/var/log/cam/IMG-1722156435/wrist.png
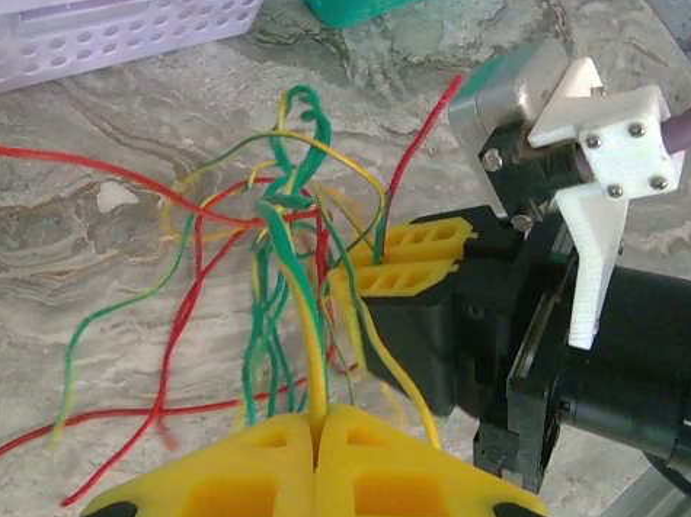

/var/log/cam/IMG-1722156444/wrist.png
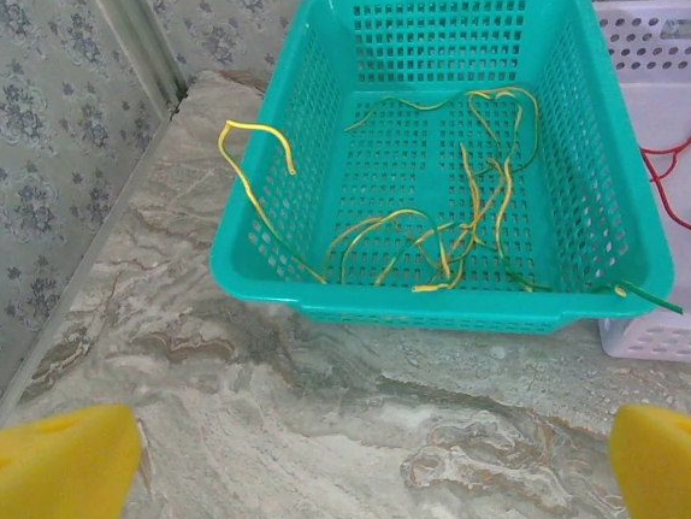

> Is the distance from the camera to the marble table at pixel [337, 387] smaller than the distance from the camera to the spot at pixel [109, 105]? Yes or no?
yes
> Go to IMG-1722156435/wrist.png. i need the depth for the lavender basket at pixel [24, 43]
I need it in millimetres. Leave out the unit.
262
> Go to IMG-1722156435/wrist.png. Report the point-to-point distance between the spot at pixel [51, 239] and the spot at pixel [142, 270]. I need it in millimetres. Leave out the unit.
48
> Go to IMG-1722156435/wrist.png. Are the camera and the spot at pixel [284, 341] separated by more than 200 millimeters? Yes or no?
yes
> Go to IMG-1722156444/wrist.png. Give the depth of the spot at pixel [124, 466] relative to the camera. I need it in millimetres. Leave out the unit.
93
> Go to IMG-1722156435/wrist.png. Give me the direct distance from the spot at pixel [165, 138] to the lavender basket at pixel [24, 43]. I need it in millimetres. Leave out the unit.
90
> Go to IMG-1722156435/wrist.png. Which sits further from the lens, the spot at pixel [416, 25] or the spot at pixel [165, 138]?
spot at pixel [416, 25]
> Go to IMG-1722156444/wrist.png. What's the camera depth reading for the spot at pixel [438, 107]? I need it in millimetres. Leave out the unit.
488
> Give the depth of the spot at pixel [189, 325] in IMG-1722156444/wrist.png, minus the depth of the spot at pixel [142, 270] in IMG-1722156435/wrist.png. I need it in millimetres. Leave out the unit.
88
